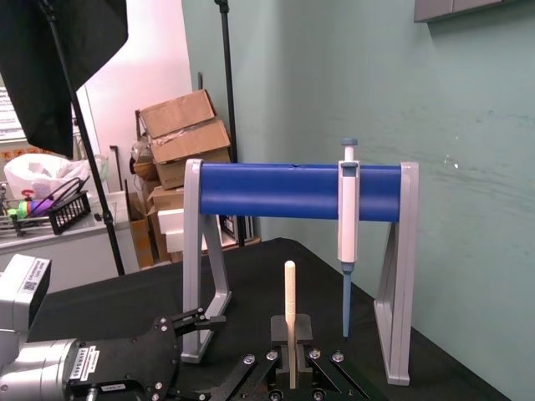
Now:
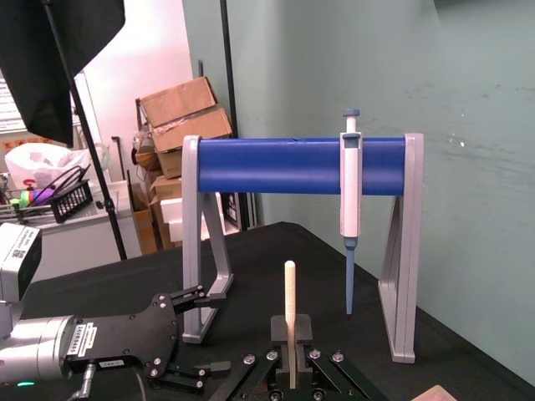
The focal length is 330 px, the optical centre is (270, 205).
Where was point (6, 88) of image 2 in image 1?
[6, 97]
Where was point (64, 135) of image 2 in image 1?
[65, 149]
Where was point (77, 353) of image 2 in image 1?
[79, 377]
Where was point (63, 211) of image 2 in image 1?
[60, 223]
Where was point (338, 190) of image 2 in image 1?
[335, 216]
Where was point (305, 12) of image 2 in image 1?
[304, 32]
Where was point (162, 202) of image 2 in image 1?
[159, 213]
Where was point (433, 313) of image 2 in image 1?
[427, 333]
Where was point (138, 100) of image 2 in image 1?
[138, 112]
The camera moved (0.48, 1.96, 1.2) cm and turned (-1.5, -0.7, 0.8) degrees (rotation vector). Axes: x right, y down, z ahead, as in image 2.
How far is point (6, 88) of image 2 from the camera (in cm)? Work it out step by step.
In image 1: (6, 97)
Lens distortion: small
Without the rotation = (6, 97) rotated by (1.5, 0.7, -0.8) degrees = (9, 92)
Shift in y = 92 − 88 = 4 px, too small to triangulate
Depth ≈ 212.9 cm
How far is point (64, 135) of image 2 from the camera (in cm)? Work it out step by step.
In image 1: (65, 149)
Lens distortion: small
Without the rotation = (65, 149) rotated by (1.5, 0.7, -0.8) degrees = (69, 143)
Shift in y = 143 − 135 = 8 px, too small to triangulate
Depth ≈ 105.2 cm
